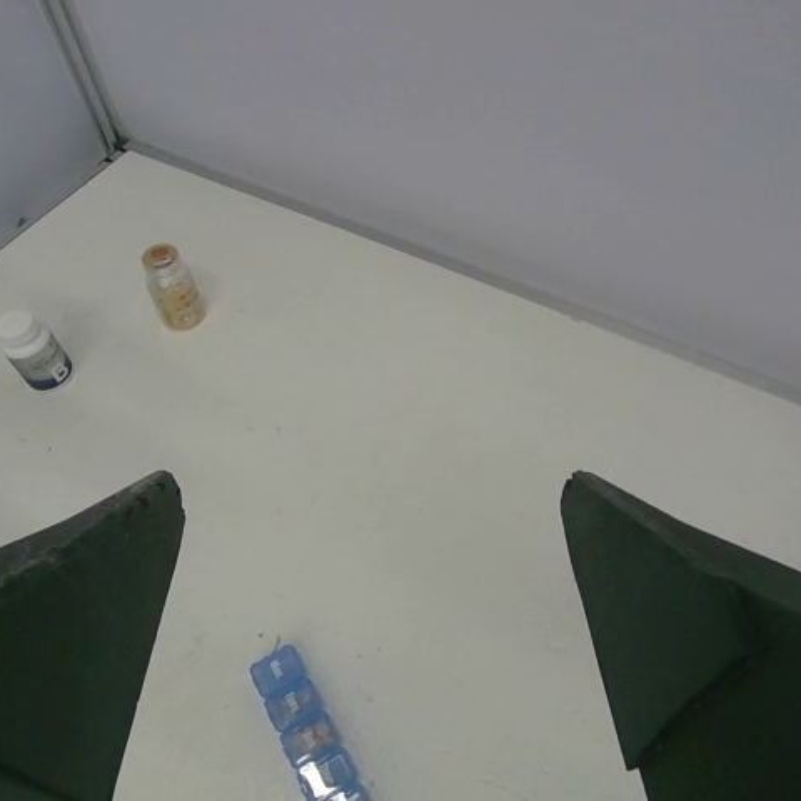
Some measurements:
how far ahead along the gripper direction is the blue organiser strip located at (327,775)
Tell me briefly.
About 10 mm along the axis.
Lateral shift needed to align the end effector with the blue organiser strip located at (327,775)? Tell me briefly.
Should be 37 mm left.
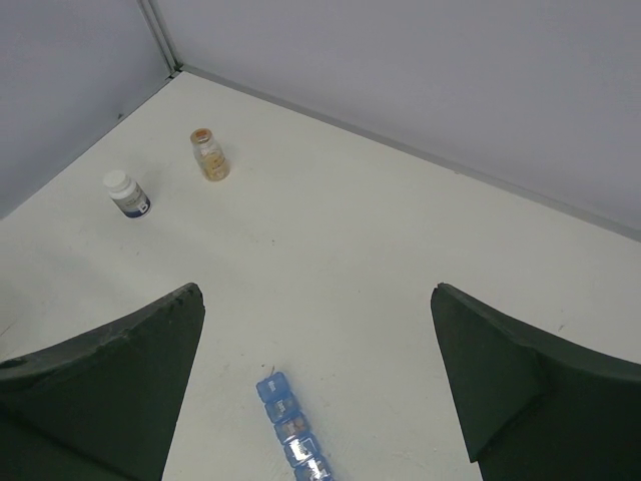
how far ahead along the gripper direction is the blue organiser strip located at (292,430)
Tell me briefly.
About 48 mm along the axis.
Lateral shift needed to align the end effector with the blue organiser strip located at (292,430)? Tell me briefly.
Should be 35 mm left.
